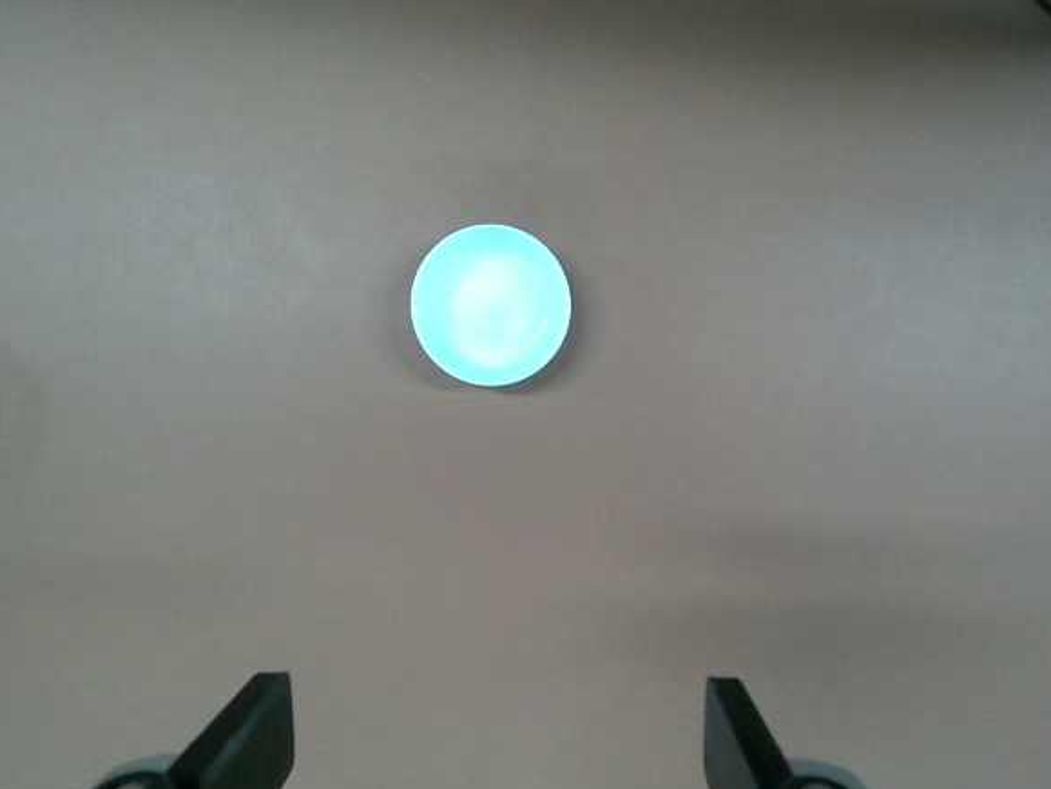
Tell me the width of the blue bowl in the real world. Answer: 12.5 centimetres
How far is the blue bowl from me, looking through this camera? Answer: 56.6 centimetres
